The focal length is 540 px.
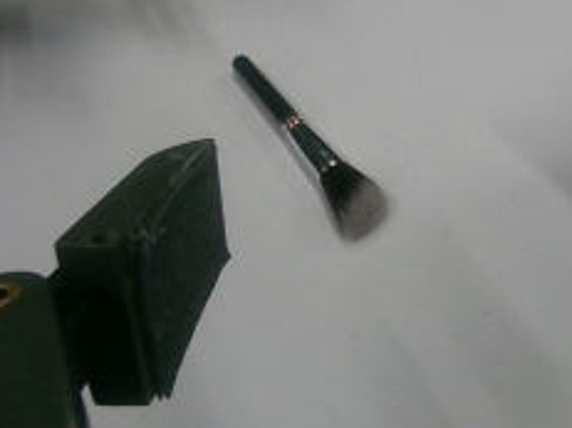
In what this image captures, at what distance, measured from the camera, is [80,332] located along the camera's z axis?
3.01 inches

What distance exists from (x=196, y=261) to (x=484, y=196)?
17.1 centimetres

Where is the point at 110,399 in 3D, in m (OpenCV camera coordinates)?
(-0.024, 0.026, 0.081)

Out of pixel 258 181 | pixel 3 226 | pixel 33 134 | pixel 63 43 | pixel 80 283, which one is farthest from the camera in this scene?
pixel 63 43

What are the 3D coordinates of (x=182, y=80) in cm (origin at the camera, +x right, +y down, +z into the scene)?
(-6.2, -8.3, 34.3)

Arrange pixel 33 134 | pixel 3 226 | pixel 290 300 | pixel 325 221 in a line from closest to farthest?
pixel 290 300
pixel 325 221
pixel 3 226
pixel 33 134

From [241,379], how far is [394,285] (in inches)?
2.64

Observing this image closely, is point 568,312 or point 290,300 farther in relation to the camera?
point 290,300

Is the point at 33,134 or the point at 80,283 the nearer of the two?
the point at 80,283

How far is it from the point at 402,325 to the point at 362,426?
39 mm

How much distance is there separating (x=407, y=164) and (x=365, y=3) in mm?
159

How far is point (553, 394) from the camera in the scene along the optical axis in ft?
0.553

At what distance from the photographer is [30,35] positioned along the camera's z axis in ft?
1.388

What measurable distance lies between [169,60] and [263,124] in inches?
4.06

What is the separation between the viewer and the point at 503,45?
0.973 feet

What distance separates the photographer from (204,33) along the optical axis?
0.375m

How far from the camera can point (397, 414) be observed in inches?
7.05

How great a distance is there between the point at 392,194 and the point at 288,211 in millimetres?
48

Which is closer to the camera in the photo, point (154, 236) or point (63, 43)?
point (154, 236)

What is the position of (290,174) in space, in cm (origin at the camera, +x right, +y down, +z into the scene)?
(0.4, -2.0, 26.7)

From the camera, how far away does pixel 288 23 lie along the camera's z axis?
36.1 centimetres

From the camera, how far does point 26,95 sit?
14.56 inches

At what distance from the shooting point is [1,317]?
0.070 meters
